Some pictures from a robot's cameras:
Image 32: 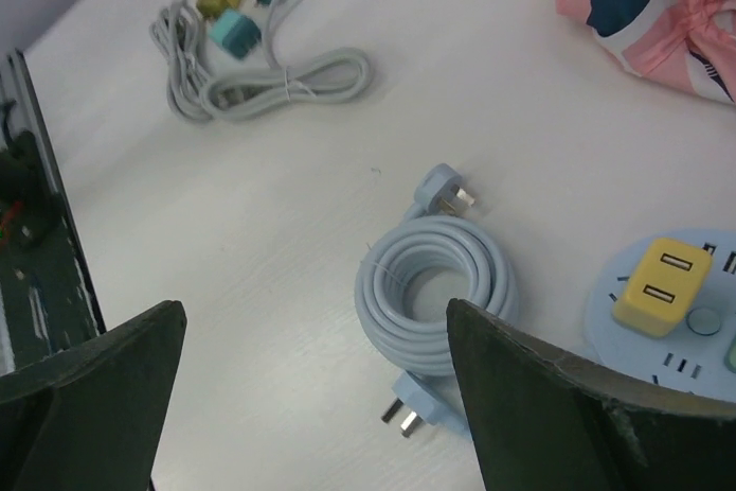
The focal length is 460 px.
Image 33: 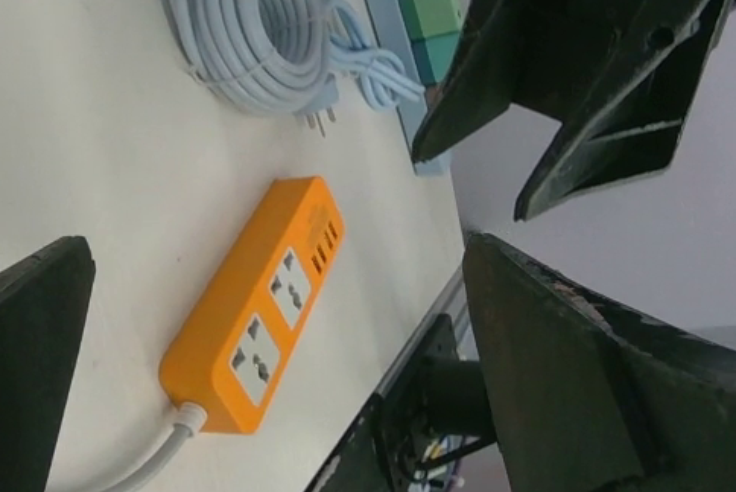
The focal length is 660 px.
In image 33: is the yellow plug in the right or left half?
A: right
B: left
B
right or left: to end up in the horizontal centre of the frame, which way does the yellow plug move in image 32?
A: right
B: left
B
